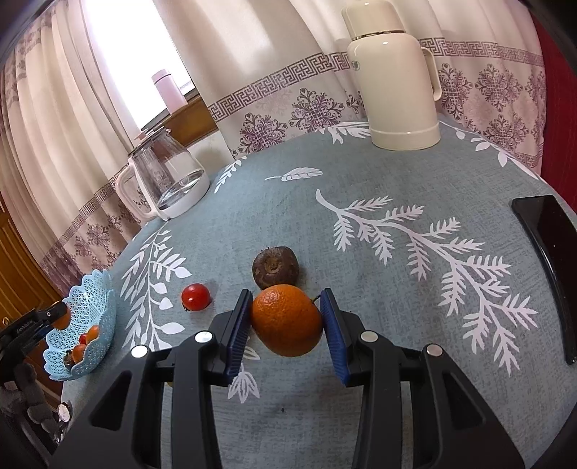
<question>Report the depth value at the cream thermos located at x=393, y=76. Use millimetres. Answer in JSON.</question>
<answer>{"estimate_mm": 217}</answer>
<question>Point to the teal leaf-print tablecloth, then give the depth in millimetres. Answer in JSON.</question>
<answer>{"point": [361, 231], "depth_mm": 197}</answer>
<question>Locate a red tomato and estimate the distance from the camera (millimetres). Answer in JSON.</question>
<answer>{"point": [195, 297], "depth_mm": 200}</answer>
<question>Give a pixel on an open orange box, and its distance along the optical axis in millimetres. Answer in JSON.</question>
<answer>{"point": null, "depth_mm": null}</answer>
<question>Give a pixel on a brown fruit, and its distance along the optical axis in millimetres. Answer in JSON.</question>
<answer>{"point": [275, 266], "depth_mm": 184}</answer>
